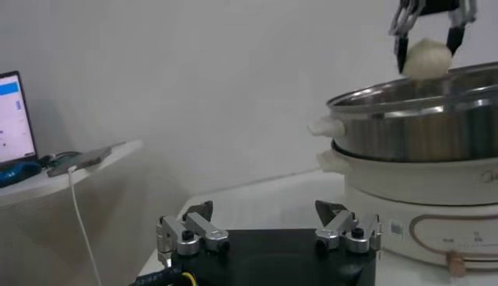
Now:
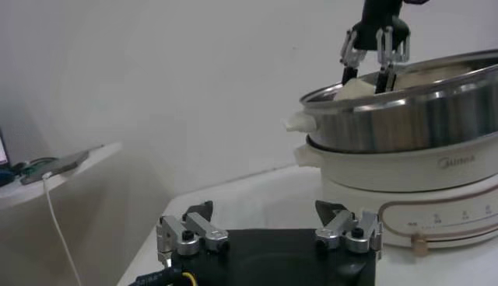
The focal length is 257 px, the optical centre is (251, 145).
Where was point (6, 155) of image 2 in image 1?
[34, 148]
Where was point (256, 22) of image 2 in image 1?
[281, 23]
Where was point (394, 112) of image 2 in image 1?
[430, 119]
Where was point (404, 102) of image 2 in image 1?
[441, 109]
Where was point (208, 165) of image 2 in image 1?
[226, 166]
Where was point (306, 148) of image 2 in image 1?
[332, 154]
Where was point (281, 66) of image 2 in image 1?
[305, 69]
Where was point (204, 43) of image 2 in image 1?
[228, 44]
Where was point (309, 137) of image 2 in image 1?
[334, 142]
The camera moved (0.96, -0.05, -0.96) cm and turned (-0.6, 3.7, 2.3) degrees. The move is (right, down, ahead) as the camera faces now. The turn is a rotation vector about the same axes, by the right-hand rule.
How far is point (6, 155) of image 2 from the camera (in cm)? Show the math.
In image 1: (34, 148)
Lens distortion: small
Without the rotation = (34, 148) rotated by (0.6, -3.7, -2.3) degrees = (4, 155)
Parallax in x = 4 - 6 = -2 px, too small to triangulate
Depth: about 65.4 cm
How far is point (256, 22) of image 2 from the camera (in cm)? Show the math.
In image 1: (281, 23)
Lens distortion: small
Without the rotation = (281, 23) rotated by (0.6, -3.7, -2.3) degrees = (259, 20)
Parallax in x = 259 - 256 = 3 px, too small to triangulate
Depth: about 67.6 cm
